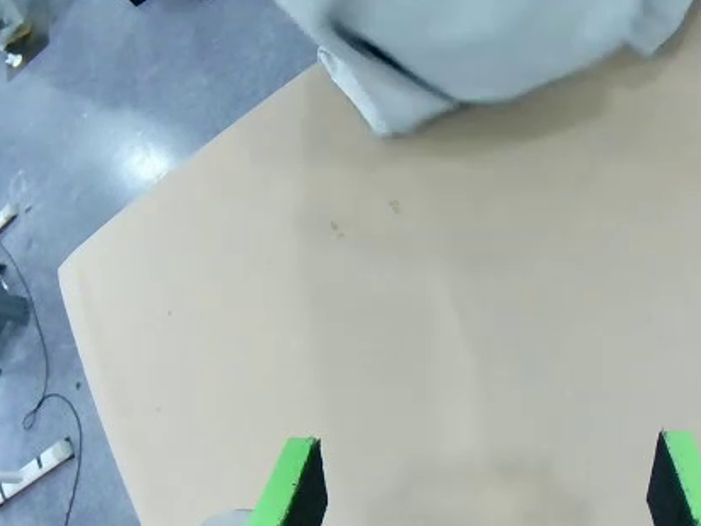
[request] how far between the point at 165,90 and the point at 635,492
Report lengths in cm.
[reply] ~189.7 centimetres
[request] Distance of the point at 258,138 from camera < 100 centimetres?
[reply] Yes
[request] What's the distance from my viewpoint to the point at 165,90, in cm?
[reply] ~193.5 centimetres
